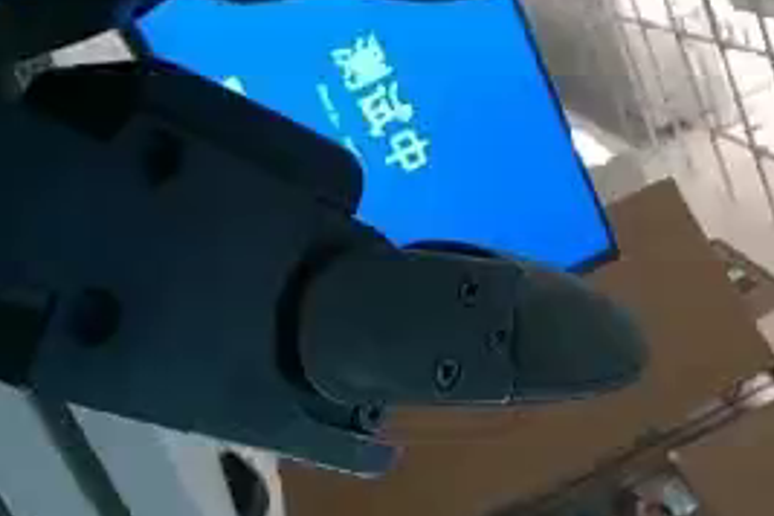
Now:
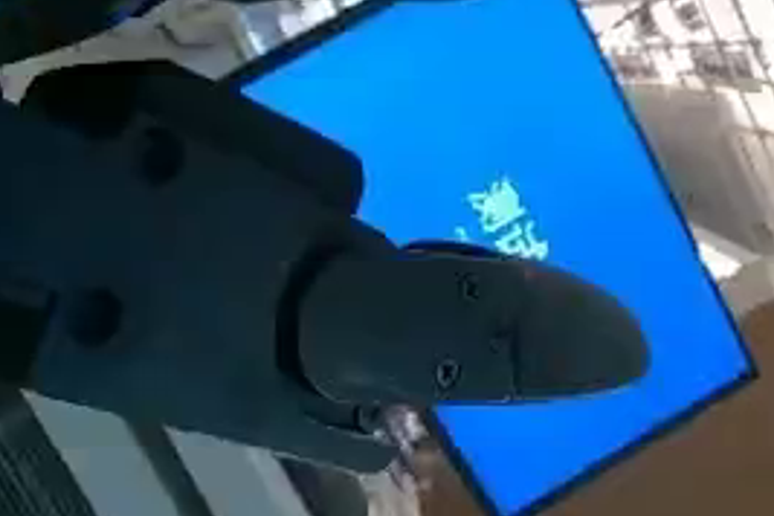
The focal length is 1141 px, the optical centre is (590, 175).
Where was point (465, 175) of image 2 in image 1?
[331, 31]
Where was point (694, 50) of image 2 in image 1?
out of view
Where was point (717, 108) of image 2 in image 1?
out of view
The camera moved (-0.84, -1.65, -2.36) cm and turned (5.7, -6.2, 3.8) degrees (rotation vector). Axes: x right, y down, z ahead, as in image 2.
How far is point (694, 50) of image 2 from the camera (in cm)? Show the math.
Same point in image 1: out of view, so can't triangulate
Depth by eye ≈ 580.7 cm
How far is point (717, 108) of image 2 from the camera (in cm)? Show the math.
Same point in image 1: out of view, so can't triangulate
Depth by eye ≈ 587.0 cm
